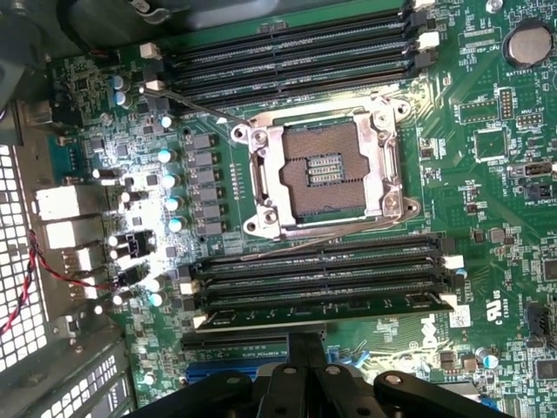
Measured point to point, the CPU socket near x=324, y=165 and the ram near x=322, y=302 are 3.2 inches apart.
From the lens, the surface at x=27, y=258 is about 7.3 inches away.
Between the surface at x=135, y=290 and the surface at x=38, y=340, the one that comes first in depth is the surface at x=38, y=340.
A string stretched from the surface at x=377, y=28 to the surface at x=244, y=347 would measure 8.0 inches.
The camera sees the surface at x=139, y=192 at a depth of 8.5 inches.
